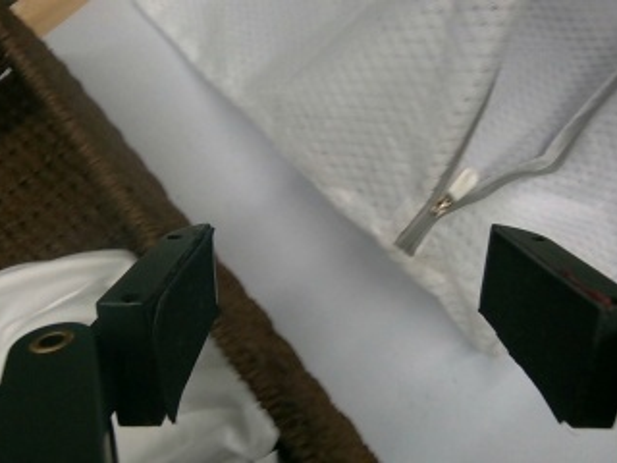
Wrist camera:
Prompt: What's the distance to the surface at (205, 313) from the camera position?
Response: 9.1 cm.

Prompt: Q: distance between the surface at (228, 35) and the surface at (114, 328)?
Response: 29.4 cm.

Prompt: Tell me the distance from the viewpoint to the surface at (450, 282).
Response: 23.4 cm.

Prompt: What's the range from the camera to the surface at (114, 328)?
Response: 6.6 cm.

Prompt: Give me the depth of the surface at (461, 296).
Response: 24.2 cm.

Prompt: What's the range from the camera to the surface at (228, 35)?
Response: 31.0 cm.

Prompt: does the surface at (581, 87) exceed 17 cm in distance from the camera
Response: Yes.

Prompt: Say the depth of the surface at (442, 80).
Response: 19.2 cm.

